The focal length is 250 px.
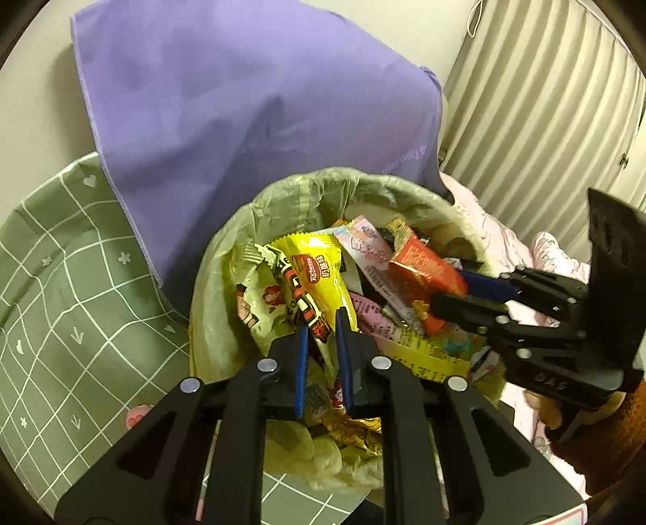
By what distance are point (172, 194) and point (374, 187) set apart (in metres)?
0.163

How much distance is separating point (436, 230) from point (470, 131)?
5.670 ft

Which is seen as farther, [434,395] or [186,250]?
[186,250]

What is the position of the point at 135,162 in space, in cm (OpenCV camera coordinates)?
(-13.3, -7.1, 13.6)

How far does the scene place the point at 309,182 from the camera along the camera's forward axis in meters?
0.186

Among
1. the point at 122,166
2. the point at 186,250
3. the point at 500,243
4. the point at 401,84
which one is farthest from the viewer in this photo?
the point at 500,243

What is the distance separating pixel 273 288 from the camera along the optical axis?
0.435ft

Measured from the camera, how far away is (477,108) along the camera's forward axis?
3.976 ft

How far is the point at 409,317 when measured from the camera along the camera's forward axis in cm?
14.8

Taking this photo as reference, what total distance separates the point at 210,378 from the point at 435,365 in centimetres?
13.5

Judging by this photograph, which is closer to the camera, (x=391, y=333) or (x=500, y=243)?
(x=391, y=333)

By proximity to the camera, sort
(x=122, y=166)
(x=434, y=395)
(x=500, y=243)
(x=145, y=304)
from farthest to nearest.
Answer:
(x=500, y=243) → (x=145, y=304) → (x=122, y=166) → (x=434, y=395)

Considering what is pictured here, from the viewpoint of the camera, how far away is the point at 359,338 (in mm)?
97

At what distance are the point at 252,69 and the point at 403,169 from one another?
0.501 meters

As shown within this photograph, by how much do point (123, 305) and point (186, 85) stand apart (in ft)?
0.673

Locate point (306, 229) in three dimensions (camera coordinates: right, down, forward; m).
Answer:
(-0.010, -0.025, 0.205)

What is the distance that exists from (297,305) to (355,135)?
263mm

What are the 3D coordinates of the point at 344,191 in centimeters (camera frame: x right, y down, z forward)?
(2.2, -5.6, 19.9)

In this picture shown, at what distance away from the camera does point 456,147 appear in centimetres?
146.4

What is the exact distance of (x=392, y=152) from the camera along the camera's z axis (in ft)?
1.525

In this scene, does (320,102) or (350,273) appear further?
(320,102)

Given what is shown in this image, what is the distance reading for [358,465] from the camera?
9.0 centimetres

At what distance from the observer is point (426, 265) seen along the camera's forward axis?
0.146 meters
